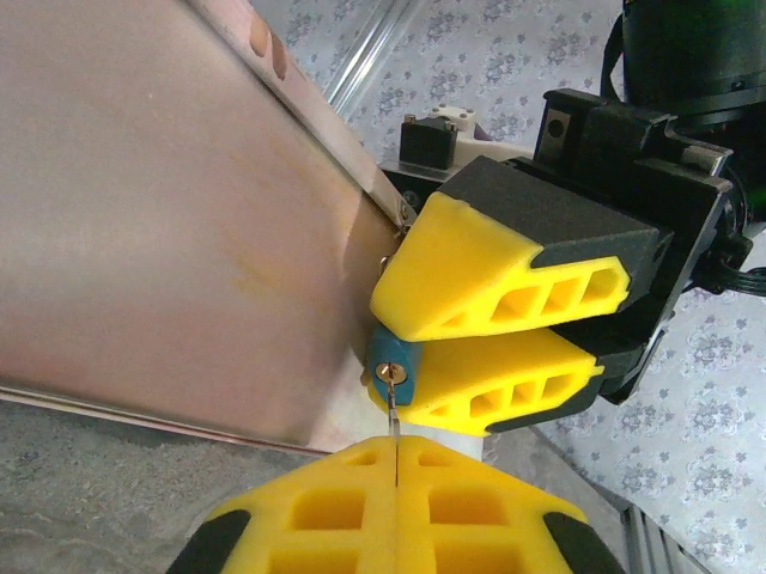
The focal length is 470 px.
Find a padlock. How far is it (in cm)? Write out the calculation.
Position in the image: (391, 354)
Endpoints: (368, 361), (418, 369)
Size in pixels = sqrt((418 - 368)^2 + (369 - 361)^2) = 51 px
Physical size: about 1.3 cm
Distance from the camera = focal length * physical size / size in pixels = 470 * 1.3 / 51 = 12.0 cm
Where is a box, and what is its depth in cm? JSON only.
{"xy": [181, 239], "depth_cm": 8.3}
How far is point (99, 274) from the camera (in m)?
0.072
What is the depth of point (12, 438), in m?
0.227
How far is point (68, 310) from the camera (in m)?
0.069
